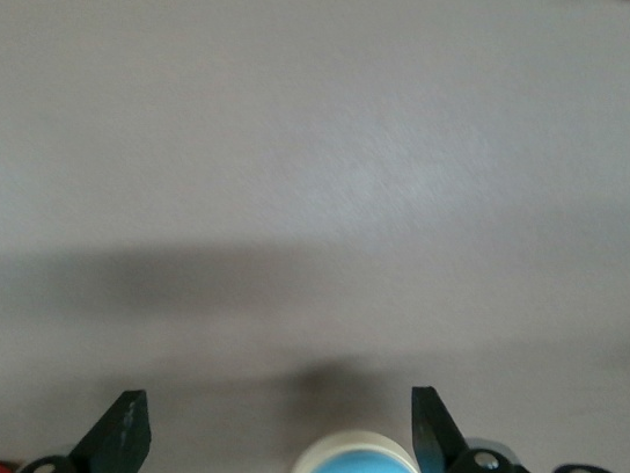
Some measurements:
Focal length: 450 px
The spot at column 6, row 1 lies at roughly 191 mm from the camera.
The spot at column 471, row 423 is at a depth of 208 mm.
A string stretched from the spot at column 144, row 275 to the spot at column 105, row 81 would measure 87 mm.
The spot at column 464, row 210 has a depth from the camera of 204 mm.
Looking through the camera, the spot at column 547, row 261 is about 207 mm away.
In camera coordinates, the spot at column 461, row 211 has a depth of 204 mm.
